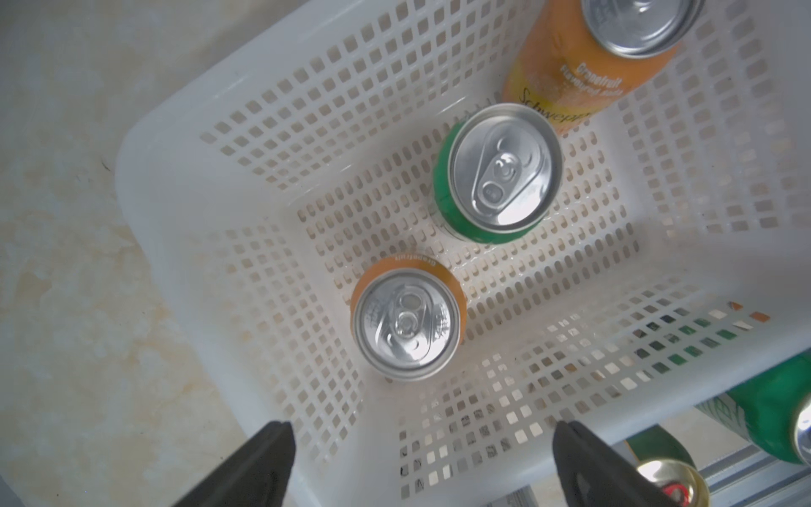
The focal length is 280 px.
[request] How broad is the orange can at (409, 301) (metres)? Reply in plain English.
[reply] The orange can at (409, 301): about 0.058m.
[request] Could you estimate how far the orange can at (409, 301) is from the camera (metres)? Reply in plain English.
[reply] About 0.141m from the camera.
